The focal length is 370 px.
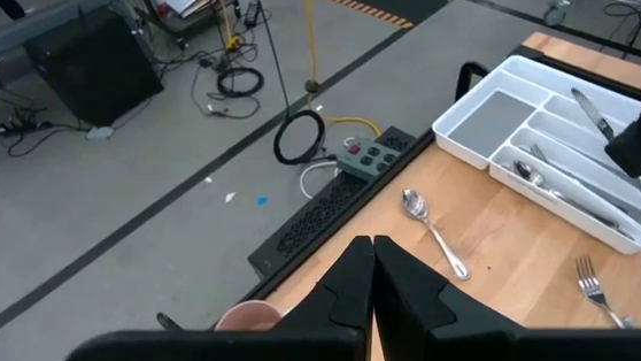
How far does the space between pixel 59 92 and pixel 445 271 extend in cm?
233.3

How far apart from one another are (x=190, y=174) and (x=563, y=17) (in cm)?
242.9

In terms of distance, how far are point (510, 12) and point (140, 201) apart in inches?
101.25

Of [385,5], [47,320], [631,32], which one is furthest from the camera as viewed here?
[385,5]

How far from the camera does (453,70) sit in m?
2.160

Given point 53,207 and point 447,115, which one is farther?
point 53,207

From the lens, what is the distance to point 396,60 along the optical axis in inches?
90.50

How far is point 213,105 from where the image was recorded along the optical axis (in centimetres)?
228.3

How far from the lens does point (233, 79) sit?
2395mm

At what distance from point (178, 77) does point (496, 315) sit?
2732 mm

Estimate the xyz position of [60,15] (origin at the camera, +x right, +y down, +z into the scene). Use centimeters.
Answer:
(-135.8, -86.1, 202.3)

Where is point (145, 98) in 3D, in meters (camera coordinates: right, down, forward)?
(-1.100, -0.516, 2.403)

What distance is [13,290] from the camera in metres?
1.669

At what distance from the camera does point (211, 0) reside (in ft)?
9.066

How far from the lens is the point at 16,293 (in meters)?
1.658

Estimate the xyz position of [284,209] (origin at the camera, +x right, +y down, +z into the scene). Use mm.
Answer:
(-165, 136, 1730)

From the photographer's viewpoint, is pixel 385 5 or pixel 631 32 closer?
pixel 631 32

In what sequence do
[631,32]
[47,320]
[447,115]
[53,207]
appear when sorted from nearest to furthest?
[447,115], [47,320], [53,207], [631,32]

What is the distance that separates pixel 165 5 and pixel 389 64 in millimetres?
1711

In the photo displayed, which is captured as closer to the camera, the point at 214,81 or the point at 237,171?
the point at 237,171

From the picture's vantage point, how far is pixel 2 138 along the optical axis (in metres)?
2.367

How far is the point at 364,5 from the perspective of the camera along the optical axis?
2.752 metres

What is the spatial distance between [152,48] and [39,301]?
1777mm
